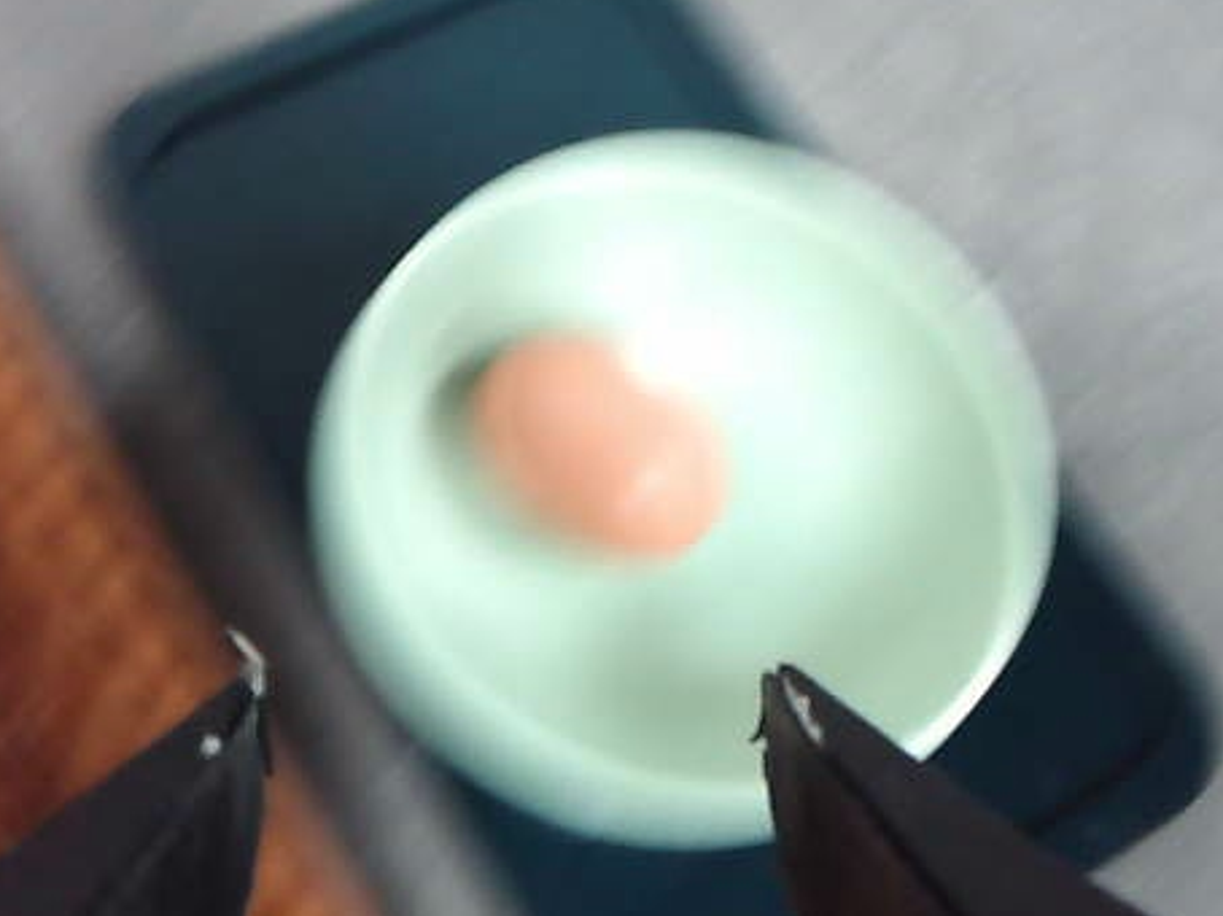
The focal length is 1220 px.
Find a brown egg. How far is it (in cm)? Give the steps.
Location: (612, 456)
Endpoints: (489, 368), (706, 528)
Size in the image = √((706 − 489)² + (528 − 368)²) = 270 px
True size ≈ 6.3 cm
Distance = focal length × true size ÷ size in the image = 1220 × 6.3 ÷ 270 = 28.5 cm
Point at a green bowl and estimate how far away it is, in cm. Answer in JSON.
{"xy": [876, 550], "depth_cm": 26.9}
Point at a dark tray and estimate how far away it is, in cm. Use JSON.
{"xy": [276, 173], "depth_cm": 31.2}
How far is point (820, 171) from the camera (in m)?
0.33
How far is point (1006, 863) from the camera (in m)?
0.09
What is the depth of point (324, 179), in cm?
31.3
